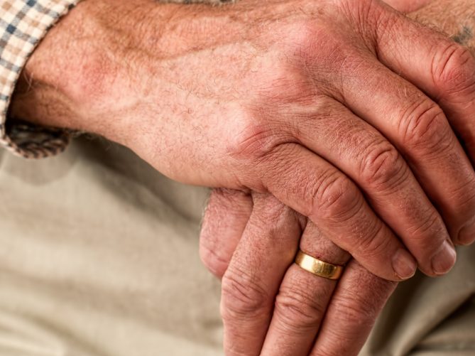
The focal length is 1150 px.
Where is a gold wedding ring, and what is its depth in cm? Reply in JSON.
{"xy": [318, 266], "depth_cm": 53.4}
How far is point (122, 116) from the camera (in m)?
0.547
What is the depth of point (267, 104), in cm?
51.1
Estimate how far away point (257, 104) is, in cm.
51.2
